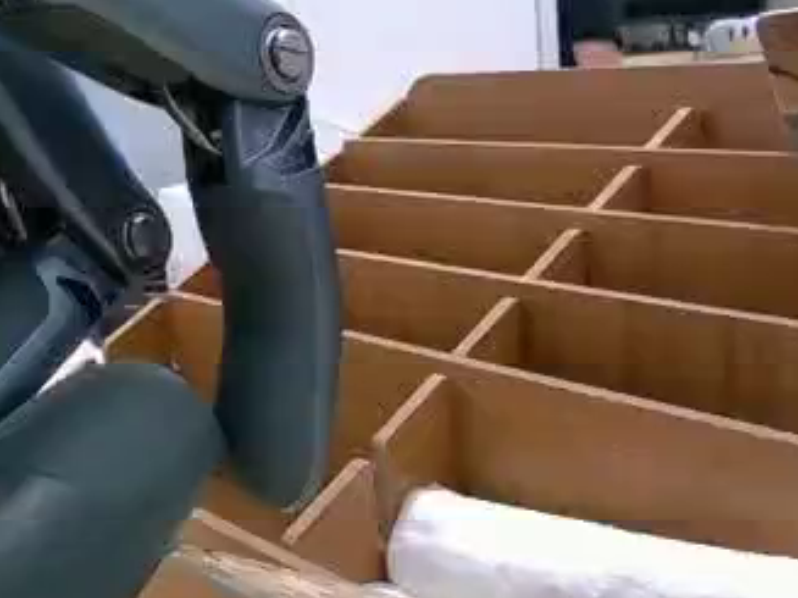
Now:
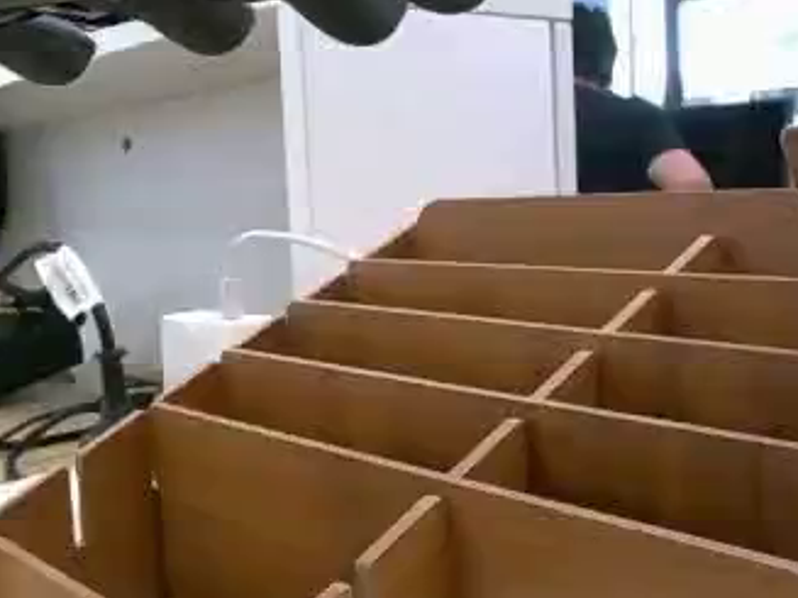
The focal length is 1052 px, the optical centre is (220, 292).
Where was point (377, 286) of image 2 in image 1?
[374, 167]
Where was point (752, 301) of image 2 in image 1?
[727, 176]
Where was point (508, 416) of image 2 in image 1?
[505, 295]
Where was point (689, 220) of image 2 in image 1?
[669, 95]
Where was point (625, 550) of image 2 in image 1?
[612, 420]
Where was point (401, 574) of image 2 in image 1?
[413, 446]
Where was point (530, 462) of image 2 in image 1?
[523, 337]
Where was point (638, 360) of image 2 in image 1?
[622, 237]
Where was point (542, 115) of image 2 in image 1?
out of view
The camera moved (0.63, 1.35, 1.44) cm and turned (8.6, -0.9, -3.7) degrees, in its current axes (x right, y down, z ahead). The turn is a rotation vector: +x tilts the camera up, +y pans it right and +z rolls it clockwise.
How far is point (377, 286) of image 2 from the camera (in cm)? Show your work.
Same point in image 1: (374, 167)
Lens distortion: small
Corrected for the turn = (374, 167) rotated by (-8.6, 0.9, 3.7) degrees = (393, 336)
Parallax in y = 336 - 286 = 50 px
Pixels from centre = 336 - 292 = 44 px
Depth = (focal length * move down - pixels from centre * move ahead) / parallax = (1052 * 1.35 - 44 * 1.44) / 50 = (1420.2 - 63.36) / 50 = 1356.84 / 50 = 27.1 cm
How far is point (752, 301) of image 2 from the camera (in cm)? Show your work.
Same point in image 1: (727, 176)
Lens distortion: small
Corrected for the turn = (727, 176) rotated by (-8.6, 0.9, 3.7) degrees = (747, 368)
Parallax in y = 368 - 301 = 67 px
Pixels from centre = 368 - 292 = 76 px
Depth = (focal length * move down - pixels from centre * move ahead) / parallax = (1052 * 1.35 - 76 * 1.44) / 67 = (1420.2 - 109.44) / 67 = 1310.76 / 67 = 19.6 cm
